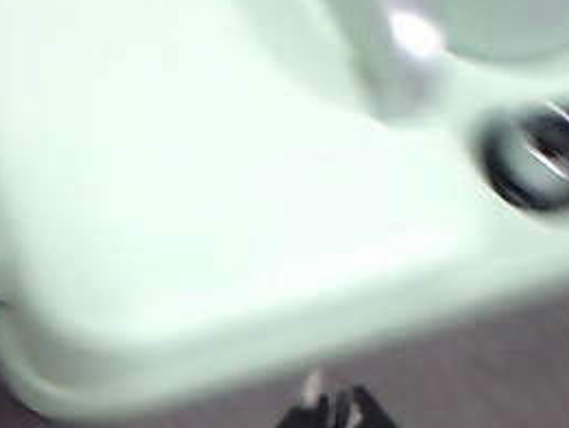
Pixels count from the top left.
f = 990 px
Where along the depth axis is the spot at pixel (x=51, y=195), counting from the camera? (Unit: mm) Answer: Roughly 296 mm.
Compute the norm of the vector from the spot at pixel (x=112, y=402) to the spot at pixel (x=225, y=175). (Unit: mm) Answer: Roughly 77 mm.
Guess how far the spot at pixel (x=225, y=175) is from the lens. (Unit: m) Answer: Roughly 0.313 m.
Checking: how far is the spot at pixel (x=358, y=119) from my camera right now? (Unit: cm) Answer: Roughly 33.8 cm.
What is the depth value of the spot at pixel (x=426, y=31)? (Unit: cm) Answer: Roughly 32.5 cm.
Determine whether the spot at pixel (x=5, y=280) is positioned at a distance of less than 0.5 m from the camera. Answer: Yes.
